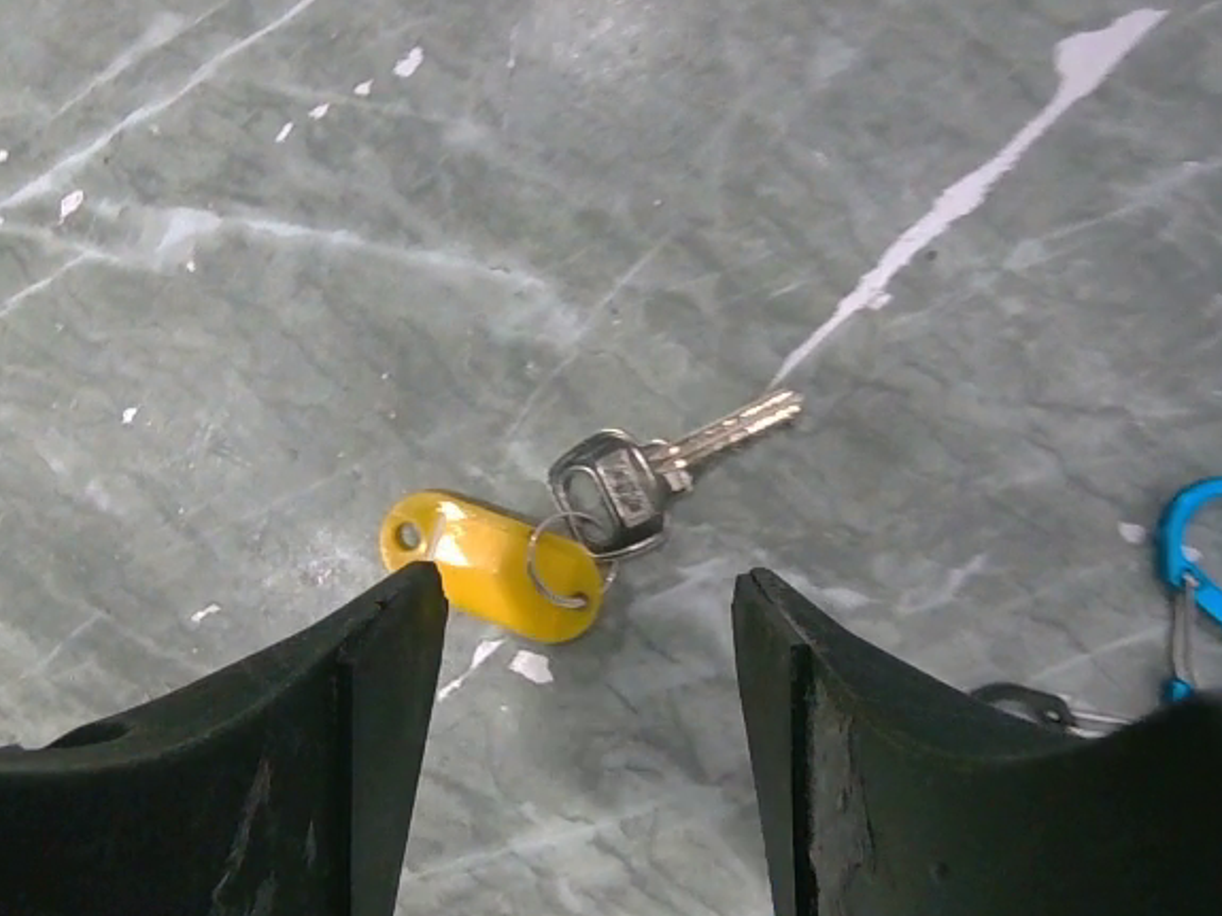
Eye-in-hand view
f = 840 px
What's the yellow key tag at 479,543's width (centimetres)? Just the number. 2.2
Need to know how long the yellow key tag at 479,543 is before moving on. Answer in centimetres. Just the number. 4.9
